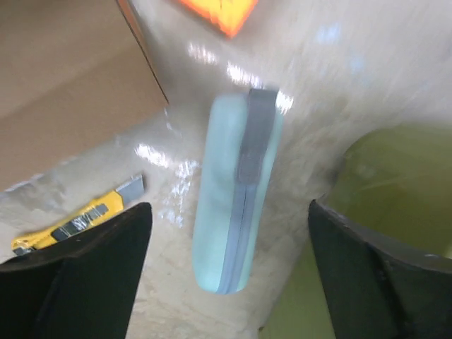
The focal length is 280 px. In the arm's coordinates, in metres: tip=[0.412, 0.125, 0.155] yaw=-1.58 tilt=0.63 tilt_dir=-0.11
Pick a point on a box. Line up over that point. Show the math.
Box: pixel (79, 81)
Where the gripper would land: (223, 178)
Gap right in the image ≈ -0.119 m
Gap up in the image ≈ 0.072 m
Image right, in the arm's axes = (cos(yaw), sin(yaw)) = (cos(-1.58), sin(-1.58)) = (-0.009, -1.000)
Image up, in the arm's axes = (-sin(yaw), cos(yaw)) = (1.000, -0.009)
Move = gap right × image right + gap up × image up = -0.119 × (-0.009, -1.000) + 0.072 × (1.000, -0.009) = (0.073, 0.118) m
Target = tip + move = (0.412, 0.125) + (0.073, 0.118) = (0.485, 0.243) m
Length of the move = √(0.073² + 0.118²) = 0.139 m
Lined up before moving (within 0.02 m)? 0.139 ≥ 0.02, so no
